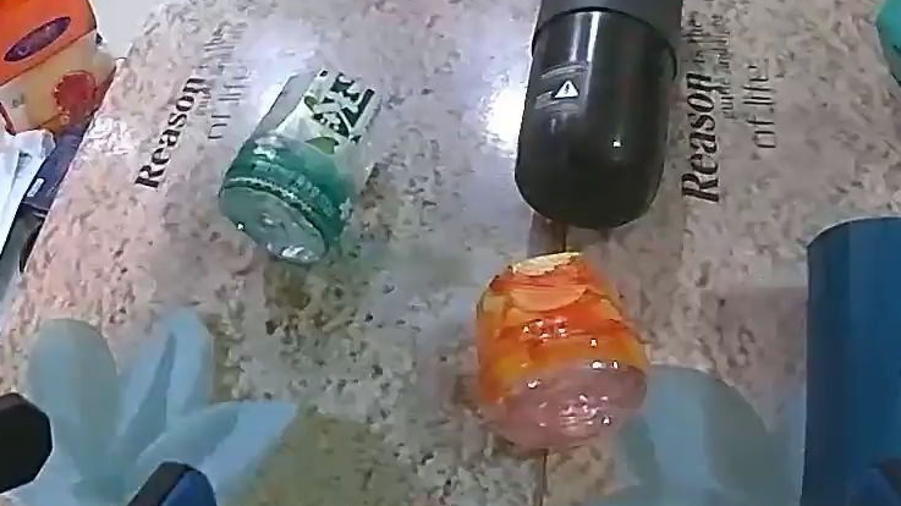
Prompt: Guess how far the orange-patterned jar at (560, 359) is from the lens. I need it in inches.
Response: 10.3

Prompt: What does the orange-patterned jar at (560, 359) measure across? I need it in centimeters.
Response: 6.3

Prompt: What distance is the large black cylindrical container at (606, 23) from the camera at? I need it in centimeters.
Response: 33.7

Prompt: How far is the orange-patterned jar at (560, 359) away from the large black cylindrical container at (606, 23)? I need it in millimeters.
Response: 164

